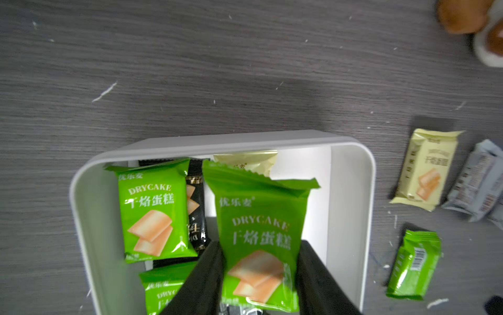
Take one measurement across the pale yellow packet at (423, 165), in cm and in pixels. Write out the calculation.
Actual span ≈ 4.6 cm
Edge pixels: (404, 159), (447, 174)
Apparent span = √((447 - 404)² + (174 - 159)²) = 46 px
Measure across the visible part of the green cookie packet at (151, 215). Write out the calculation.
Actual span ≈ 6.5 cm
Edge pixels: (147, 166), (156, 259)
Apparent span = √((156 - 147)² + (259 - 166)²) = 93 px
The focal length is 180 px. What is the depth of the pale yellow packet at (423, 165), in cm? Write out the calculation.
Distance from the camera = focal length × actual span / apparent span = 180 × 4.6 / 46 = 18.0 cm
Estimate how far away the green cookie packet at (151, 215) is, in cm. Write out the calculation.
Distance from the camera = focal length × actual span / apparent span = 180 × 6.5 / 93 = 12.6 cm
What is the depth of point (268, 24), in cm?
14.4
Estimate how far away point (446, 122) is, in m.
0.19
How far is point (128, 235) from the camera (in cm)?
12.2
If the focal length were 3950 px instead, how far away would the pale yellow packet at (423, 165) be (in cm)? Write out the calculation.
Distance from the camera = focal length × actual span / apparent span = 3950 × 4.6 / 46 = 395.0 cm
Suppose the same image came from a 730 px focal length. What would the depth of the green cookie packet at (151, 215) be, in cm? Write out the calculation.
Distance from the camera = focal length × actual span / apparent span = 730 × 6.5 / 93 = 51.0 cm
